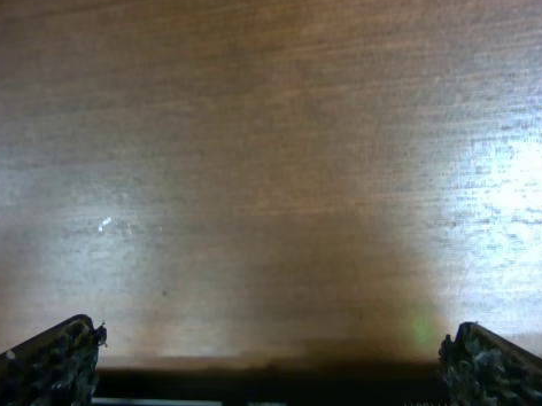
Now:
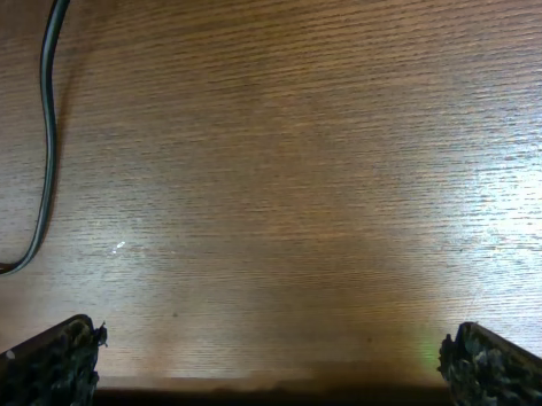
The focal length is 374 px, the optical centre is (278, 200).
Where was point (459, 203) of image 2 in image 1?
[454, 175]
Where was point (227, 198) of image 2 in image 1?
[215, 172]
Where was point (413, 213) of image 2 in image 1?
[407, 186]
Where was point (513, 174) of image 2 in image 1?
[509, 145]
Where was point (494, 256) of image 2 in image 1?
[488, 230]
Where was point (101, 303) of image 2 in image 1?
[89, 282]
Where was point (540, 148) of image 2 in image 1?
[538, 116]
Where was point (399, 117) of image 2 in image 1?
[392, 84]
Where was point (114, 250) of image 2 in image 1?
[100, 227]
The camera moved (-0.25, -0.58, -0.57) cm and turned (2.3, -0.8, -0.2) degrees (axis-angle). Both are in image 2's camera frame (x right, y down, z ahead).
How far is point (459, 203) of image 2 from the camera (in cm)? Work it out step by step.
Same point in image 1: (454, 175)
Lens distortion: small
Corrected for the turn = (454, 175) rotated by (-2.3, 0.8, 0.2) degrees = (460, 191)
Parallax in y = 191 - 203 = -12 px
Pixels from centre = 191 - 200 = -9 px
Depth = (focal length * move down - pixels from centre * move ahead) / parallax = (374 * (-0.58) - (-9) * (-0.57)) / (-12) = (-216.92 - 5.13) / (-12) = -222.05 / (-12) = 18.5 cm
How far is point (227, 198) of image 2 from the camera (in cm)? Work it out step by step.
Same point in image 1: (215, 172)
Lens distortion: small
Corrected for the turn = (215, 172) rotated by (-2.3, 0.8, 0.2) degrees = (221, 187)
Parallax in y = 187 - 198 = -11 px
Pixels from centre = 187 - 200 = -13 px
Depth = (focal length * move down - pixels from centre * move ahead) / parallax = (374 * (-0.58) - (-13) * (-0.57)) / (-11) = (-216.92 - 7.41) / (-11) = -224.33 / (-11) = 20.4 cm
